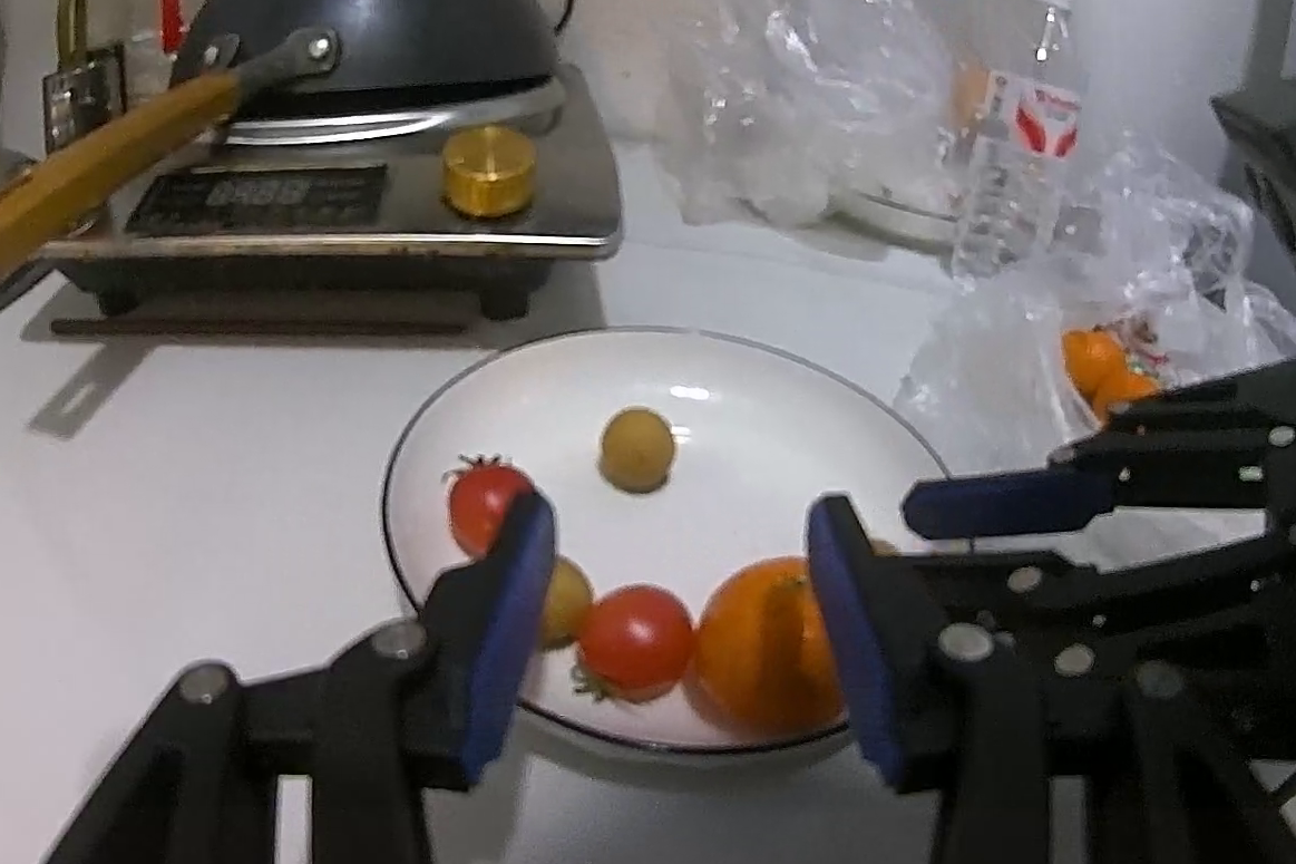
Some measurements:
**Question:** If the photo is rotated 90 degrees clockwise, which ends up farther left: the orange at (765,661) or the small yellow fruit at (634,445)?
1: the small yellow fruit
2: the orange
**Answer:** 2

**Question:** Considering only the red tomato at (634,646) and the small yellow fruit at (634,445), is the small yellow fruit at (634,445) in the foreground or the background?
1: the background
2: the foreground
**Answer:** 1

